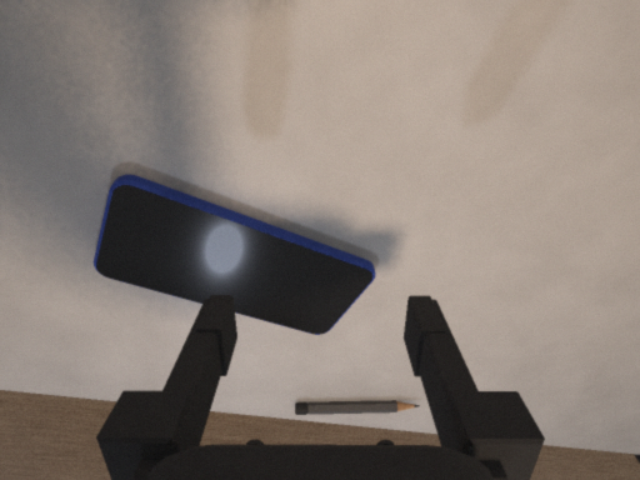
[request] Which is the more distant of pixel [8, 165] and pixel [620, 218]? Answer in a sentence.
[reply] Of pixel [8, 165] and pixel [620, 218], the one farther from the camera is pixel [620, 218].
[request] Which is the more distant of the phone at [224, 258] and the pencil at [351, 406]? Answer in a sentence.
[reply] Of the phone at [224, 258] and the pencil at [351, 406], the one farther from the camera is the pencil.
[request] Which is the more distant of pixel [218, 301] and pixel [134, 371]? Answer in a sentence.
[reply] Of pixel [218, 301] and pixel [134, 371], the one farther from the camera is pixel [134, 371].
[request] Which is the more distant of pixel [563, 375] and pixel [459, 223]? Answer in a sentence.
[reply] Of pixel [563, 375] and pixel [459, 223], the one farther from the camera is pixel [563, 375].
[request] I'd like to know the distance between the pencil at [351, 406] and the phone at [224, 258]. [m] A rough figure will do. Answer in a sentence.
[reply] The segment joining the pencil at [351, 406] and the phone at [224, 258] has a length of 0.21m.
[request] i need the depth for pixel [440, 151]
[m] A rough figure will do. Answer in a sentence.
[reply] Pixel [440, 151] sits 0.20m from the camera.
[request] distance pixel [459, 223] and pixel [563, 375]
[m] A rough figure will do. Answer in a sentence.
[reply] The segment joining pixel [459, 223] and pixel [563, 375] has a length of 0.23m.
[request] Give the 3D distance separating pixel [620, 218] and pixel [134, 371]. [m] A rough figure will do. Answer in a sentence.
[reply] As the crow flies, pixel [620, 218] to pixel [134, 371] is 0.36m.
